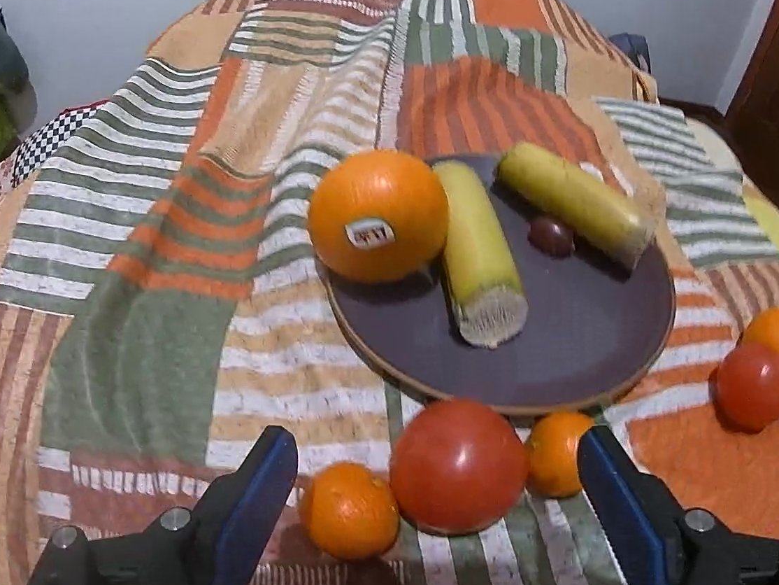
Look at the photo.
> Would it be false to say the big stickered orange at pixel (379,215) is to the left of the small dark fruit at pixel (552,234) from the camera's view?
no
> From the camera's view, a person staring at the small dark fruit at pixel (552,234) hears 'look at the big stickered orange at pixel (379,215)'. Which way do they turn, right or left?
left
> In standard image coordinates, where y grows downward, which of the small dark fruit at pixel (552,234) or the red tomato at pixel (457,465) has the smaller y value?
the small dark fruit
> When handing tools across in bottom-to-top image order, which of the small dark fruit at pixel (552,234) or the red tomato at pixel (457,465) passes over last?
the small dark fruit
